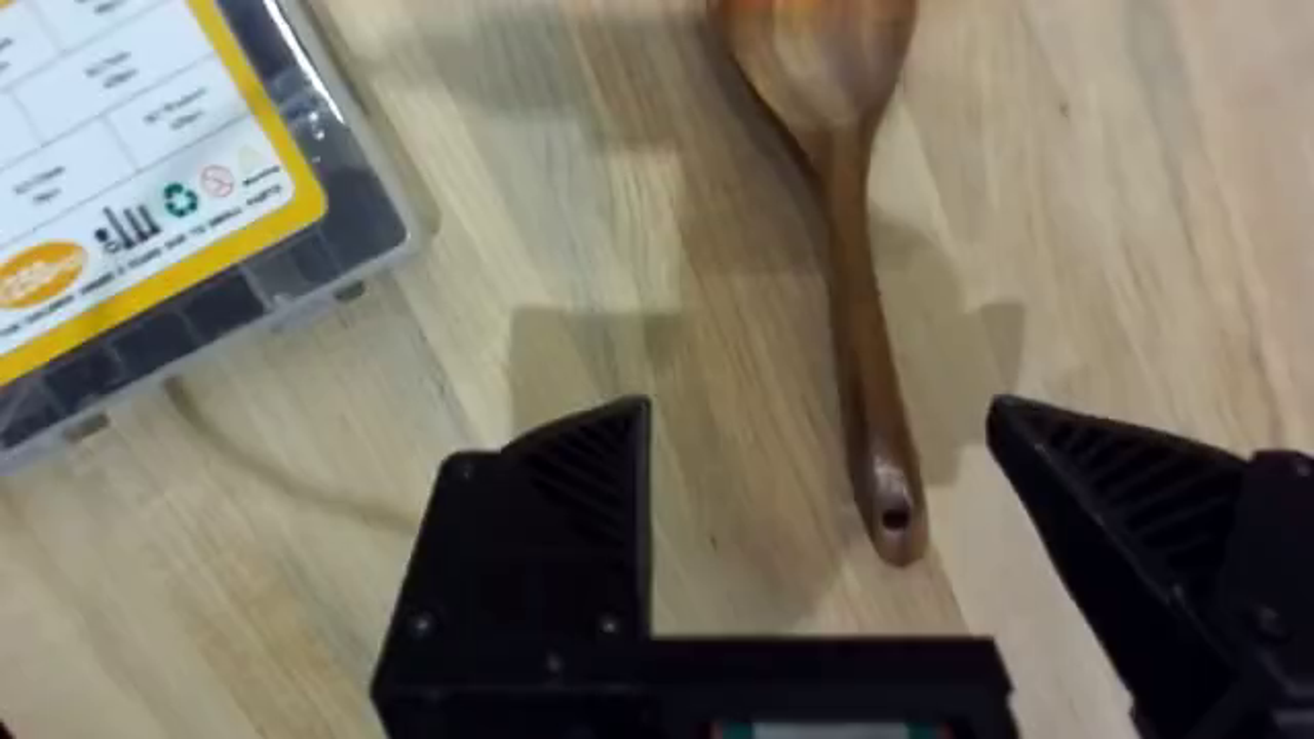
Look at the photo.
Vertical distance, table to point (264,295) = 3.9 cm.
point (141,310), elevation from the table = 4.0 cm.
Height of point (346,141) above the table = 3.8 cm.
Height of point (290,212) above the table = 4.0 cm.
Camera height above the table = 26.3 cm.
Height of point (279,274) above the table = 3.9 cm.
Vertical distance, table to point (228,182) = 4.1 cm.
